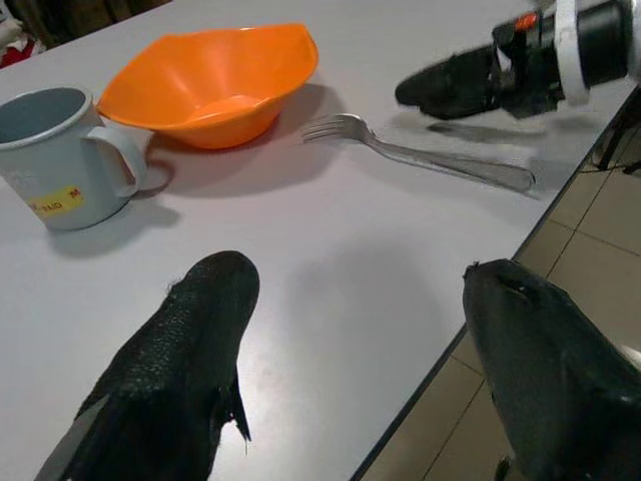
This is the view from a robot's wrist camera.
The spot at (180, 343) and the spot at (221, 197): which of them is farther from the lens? the spot at (221, 197)
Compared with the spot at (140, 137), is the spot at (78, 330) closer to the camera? yes
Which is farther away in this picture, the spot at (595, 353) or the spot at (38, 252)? the spot at (38, 252)
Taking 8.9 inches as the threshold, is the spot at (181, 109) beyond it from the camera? yes
